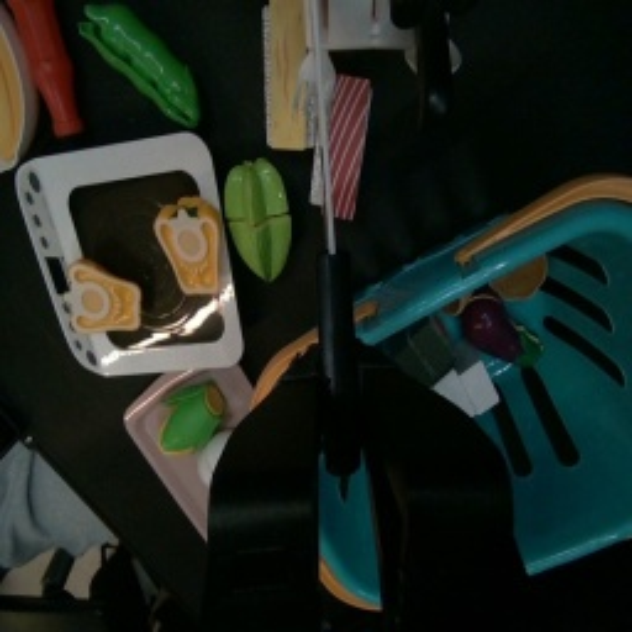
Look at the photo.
Query: Is the green pepper at [257, 218] at a shallower depth than the teal basket at [507, 396]? Yes or no?
Result: yes
Query: I'm wondering how far the white tray at [124, 248] is from the point at [117, 556]. Answer in a sentence.
Result: A straight line from the point at [117, 556] to the white tray at [124, 248] would be 171.3 centimeters long.
Query: Distance of the white tray at [124, 248] from the lens? Answer in a sentence.
Result: The camera is separated from the white tray at [124, 248] by 33.3 centimeters.
Query: 69 centimeters: is the point at [559, 406] farther than that from the camera? Yes or no?
Result: no
